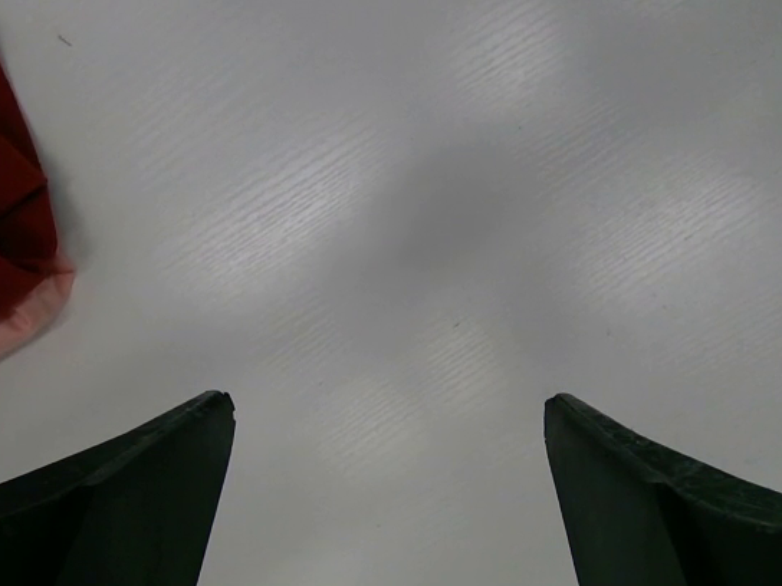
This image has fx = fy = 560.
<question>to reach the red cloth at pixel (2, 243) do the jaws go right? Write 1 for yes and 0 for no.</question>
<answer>0</answer>
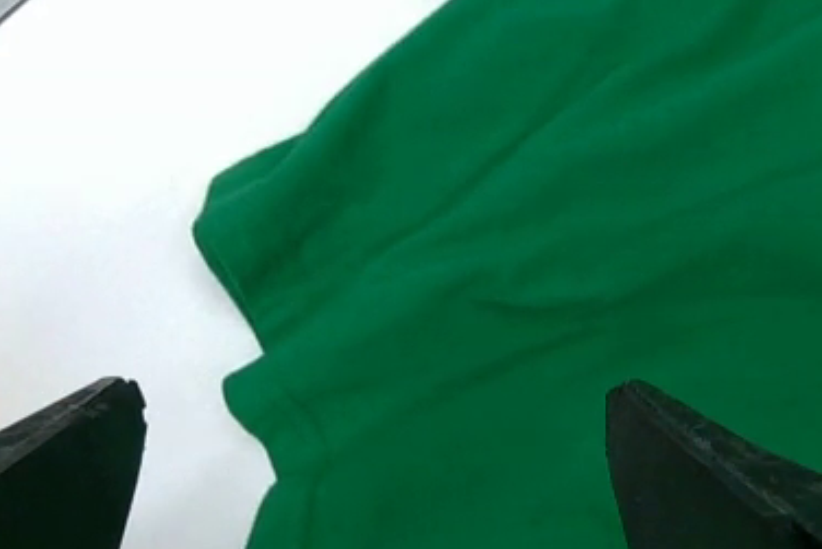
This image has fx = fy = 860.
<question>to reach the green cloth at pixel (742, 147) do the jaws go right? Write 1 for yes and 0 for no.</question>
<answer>1</answer>
